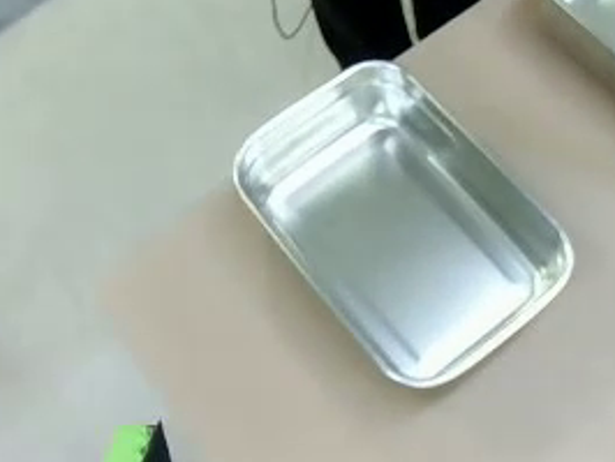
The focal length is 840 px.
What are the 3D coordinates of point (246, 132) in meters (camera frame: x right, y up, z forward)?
(-0.119, 0.190, 1.611)

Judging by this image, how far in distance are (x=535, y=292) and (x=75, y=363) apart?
1.153 meters

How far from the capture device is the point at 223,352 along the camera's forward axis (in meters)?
0.505

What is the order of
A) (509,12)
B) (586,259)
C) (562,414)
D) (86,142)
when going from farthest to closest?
1. (86,142)
2. (509,12)
3. (586,259)
4. (562,414)

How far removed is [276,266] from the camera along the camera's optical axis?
1.709ft

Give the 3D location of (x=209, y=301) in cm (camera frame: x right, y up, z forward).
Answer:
(-6.1, -4.4, 51.8)

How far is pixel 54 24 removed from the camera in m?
1.794

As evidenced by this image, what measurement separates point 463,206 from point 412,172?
0.041 meters

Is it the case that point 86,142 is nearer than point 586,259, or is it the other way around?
point 586,259

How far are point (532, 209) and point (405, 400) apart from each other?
133mm

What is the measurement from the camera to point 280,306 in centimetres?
51.1

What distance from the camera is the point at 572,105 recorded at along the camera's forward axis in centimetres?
53.9

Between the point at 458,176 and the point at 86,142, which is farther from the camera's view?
the point at 86,142

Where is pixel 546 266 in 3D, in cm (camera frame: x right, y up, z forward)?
(14.1, -2.1, 48.1)

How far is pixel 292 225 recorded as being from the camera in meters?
0.529

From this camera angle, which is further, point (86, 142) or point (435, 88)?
point (86, 142)

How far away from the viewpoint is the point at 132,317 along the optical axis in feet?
1.708

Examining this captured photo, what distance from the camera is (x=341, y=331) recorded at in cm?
50.0

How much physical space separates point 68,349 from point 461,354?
1.146m

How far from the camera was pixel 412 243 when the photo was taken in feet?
1.690

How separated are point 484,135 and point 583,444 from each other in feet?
0.688

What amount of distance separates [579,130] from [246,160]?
22.1 cm

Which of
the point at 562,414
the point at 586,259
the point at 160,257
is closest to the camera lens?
the point at 562,414
